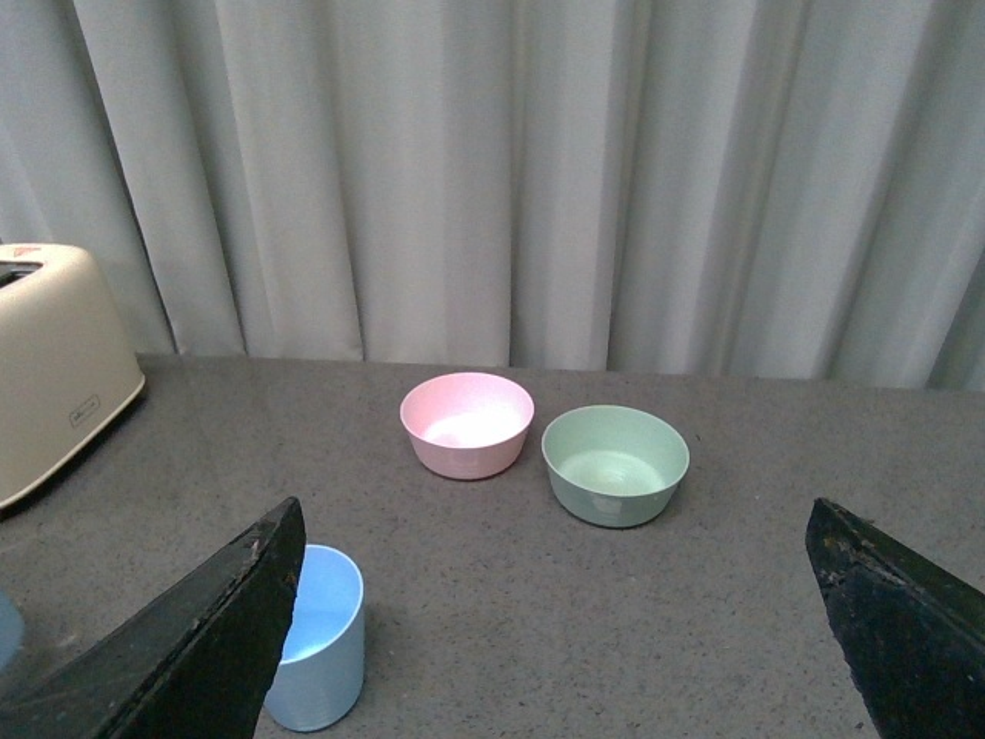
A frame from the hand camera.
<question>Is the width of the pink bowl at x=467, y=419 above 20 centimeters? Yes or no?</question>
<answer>no</answer>
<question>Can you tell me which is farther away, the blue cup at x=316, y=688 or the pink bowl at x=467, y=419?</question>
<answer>the pink bowl</answer>
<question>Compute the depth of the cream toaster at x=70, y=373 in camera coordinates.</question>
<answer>54.0 centimeters</answer>
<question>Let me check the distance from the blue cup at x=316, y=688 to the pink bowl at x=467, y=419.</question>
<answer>31.8 centimeters</answer>
